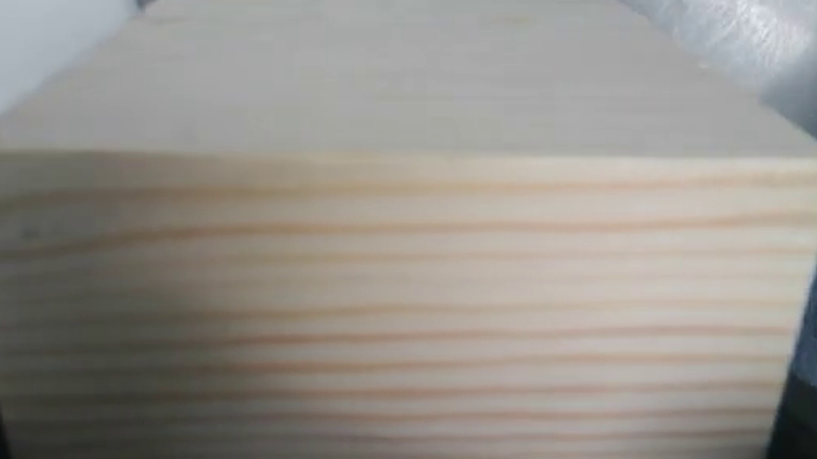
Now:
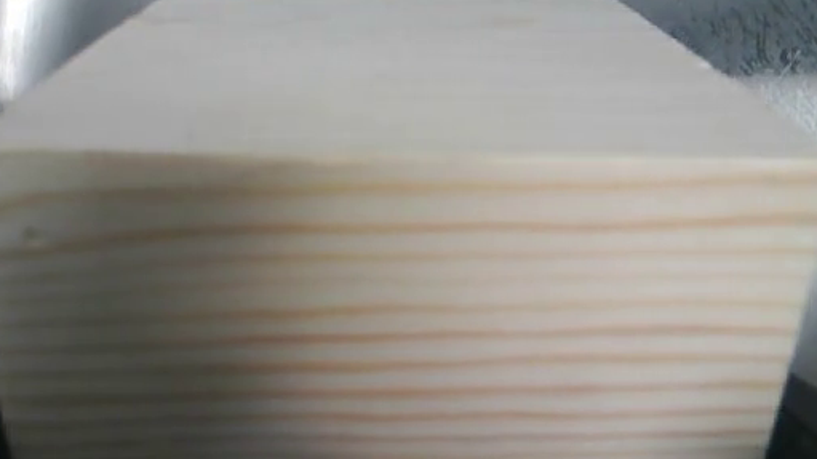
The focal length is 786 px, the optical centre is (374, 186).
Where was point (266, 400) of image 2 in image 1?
moved
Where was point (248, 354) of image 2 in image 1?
moved
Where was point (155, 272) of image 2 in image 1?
moved
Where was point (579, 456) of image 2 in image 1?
moved
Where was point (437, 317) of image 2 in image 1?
moved
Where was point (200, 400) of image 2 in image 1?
moved
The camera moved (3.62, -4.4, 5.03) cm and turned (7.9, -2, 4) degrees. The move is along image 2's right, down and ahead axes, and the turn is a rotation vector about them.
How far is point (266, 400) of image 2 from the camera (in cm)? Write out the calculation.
Same point in image 1: it moved, so can't triangulate
Depth by eye ≈ 7.2 cm
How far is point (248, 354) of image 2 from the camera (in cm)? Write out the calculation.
Same point in image 1: it moved, so can't triangulate
Depth by eye ≈ 7.1 cm
